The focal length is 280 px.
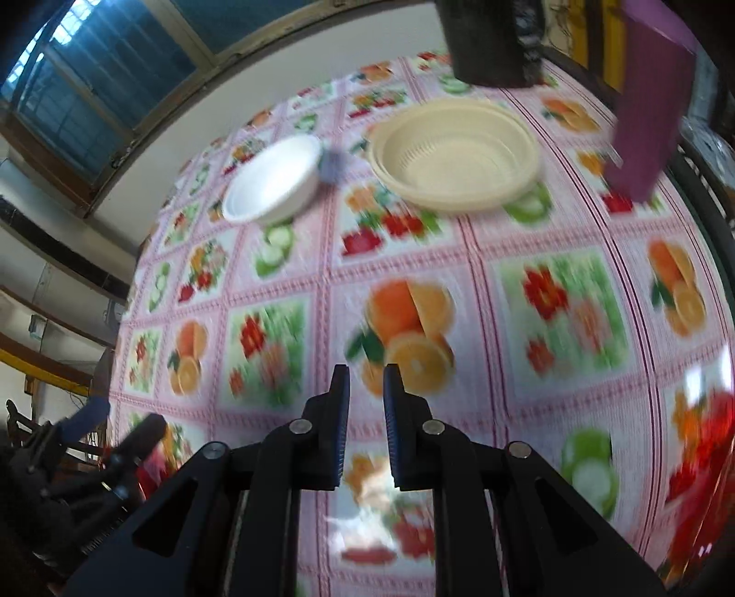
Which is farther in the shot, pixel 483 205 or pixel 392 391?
pixel 483 205

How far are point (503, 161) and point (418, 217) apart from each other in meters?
0.102

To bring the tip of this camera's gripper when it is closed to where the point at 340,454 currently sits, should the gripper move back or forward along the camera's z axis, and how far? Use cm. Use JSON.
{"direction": "back", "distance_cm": 5.9}

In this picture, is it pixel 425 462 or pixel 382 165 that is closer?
pixel 425 462

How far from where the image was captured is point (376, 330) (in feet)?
0.671

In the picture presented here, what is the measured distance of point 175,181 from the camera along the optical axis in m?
0.511

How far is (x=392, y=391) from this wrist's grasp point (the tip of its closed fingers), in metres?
0.037

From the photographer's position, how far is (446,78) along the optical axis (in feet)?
1.054

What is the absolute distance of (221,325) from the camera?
0.267 metres

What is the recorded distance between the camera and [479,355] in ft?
0.564

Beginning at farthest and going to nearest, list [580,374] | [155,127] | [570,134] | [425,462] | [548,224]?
[155,127] → [570,134] → [548,224] → [580,374] → [425,462]

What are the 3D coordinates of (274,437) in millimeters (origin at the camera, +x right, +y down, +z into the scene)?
(-25, 37, 69)

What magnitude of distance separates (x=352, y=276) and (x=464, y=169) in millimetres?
148

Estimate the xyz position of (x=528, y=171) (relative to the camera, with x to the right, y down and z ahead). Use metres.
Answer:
(0.117, -0.095, 0.162)

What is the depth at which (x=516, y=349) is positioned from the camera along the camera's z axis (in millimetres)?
164

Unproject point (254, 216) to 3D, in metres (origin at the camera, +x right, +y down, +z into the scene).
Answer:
(-0.104, -0.083, 0.246)

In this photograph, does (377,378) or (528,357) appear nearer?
(528,357)

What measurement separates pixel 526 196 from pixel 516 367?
14.6cm

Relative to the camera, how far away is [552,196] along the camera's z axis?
19.3cm

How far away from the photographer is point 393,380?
102 mm

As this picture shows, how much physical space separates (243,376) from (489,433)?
20.5cm

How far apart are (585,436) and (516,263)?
133mm

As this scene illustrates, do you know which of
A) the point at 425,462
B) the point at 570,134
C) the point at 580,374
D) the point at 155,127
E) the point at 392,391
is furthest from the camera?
the point at 155,127

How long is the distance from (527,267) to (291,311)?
0.193 meters

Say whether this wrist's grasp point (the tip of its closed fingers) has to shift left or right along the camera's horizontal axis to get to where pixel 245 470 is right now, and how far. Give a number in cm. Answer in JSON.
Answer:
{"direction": "left", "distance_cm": 3.3}

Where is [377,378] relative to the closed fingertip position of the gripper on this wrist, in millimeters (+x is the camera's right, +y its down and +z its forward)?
(8, 15, 61)

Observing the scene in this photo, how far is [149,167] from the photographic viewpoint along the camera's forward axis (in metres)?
1.071
